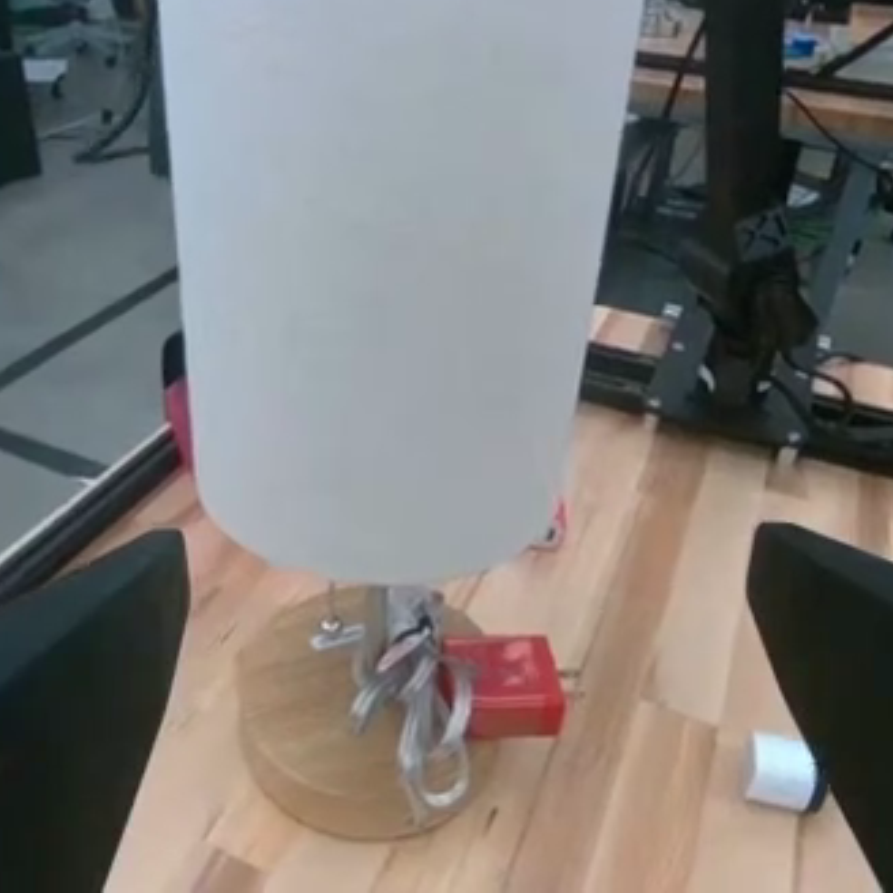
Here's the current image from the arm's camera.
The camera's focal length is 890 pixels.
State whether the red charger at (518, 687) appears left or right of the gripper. Right
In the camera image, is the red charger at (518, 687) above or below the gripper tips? Below
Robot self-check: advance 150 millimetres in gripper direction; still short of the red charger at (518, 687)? Yes
